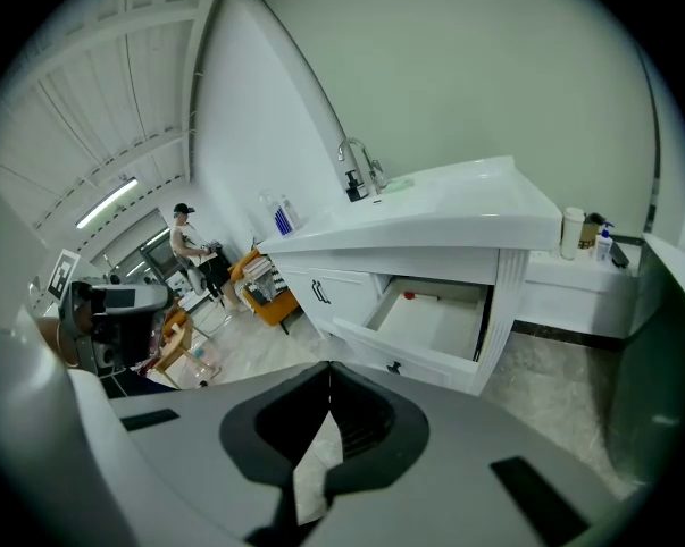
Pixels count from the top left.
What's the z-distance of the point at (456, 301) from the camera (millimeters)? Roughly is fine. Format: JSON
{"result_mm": 410}
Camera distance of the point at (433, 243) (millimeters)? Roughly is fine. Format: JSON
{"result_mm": 247}
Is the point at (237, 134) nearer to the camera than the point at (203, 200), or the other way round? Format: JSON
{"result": "point at (237, 134)"}
